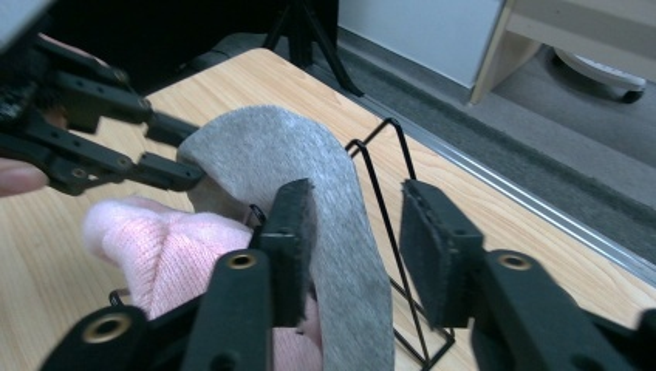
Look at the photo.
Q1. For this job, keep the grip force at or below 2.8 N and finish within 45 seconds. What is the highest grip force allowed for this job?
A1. 2.8 N

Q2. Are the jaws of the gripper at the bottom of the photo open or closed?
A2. Open

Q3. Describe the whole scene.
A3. Two black grippers are working above a light wooden table, with a curved grey felt-like piece and a pink knitted item between them. A black wire frame stands on the table nearby. Grey flooring and pale furniture can be seen in the background.

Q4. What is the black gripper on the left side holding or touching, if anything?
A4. It is touching the upper end of a soft grey piece of material.

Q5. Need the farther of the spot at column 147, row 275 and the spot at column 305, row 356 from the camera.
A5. Looks like the spot at column 305, row 356.

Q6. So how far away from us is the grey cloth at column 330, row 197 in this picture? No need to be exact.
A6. Estimated at 0.11 m.

